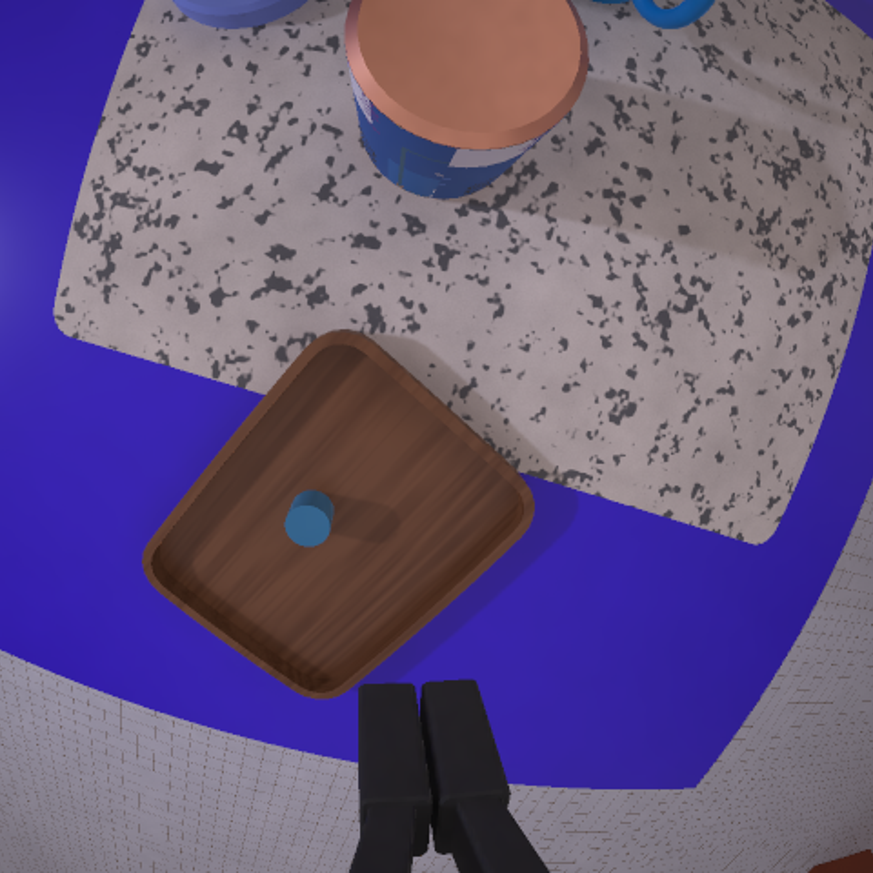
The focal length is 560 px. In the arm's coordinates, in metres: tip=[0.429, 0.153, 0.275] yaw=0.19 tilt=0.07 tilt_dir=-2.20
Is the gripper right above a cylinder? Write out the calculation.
Cylinder: pixel (310, 519)
Going straight down, the gripper lands at: (399, 442)
Offset right in the image ≈ -0.043 m
Offset up in the image ≈ -0.032 m
Image right, in the arm's axes = (cos(yaw), sin(yaw)) = (cos(0.19), sin(0.19)) = (0.982, 0.189)
Image up, in the arm's axes = (-sin(yaw), cos(yaw)) = (-0.189, 0.982)
Move = offset right · image right + offset up · image up = -0.043 · (0.982, 0.189) + (-0.032) · (-0.189, 0.982) = (-0.036, -0.040) m
New position = tip + move = (0.429, 0.153) + (-0.036, -0.040) = (0.393, 0.113) m
Length of the move = √((-0.036)² + (-0.040)²) = 0.054 m
Lined up (within 0.02 m)? 0.054 ≥ 0.02, so no
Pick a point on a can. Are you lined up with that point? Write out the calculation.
Can: pixel (461, 86)
Going straight down, the gripper lands at: (399, 442)
Offset right in the image ≈ 0.016 m
Offset up in the image ≈ 0.135 m
Image right, in the arm's axes = (cos(yaw), sin(yaw)) = (cos(0.19), sin(0.19)) = (0.982, 0.189)
Image up, in the arm's axes = (-sin(yaw), cos(yaw)) = (-0.189, 0.982)
Move = offset right · image right + offset up · image up = 0.016 · (0.982, 0.189) + 0.135 · (-0.189, 0.982) = (-0.010, 0.136) m
New position = tip + move = (0.429, 0.153) + (-0.010, 0.136) = (0.419, 0.289) m
Length of the move = √((-0.010)² + 0.136²) = 0.136 m
Lined up (within 0.02 m)? 0.136 ≥ 0.02, so no
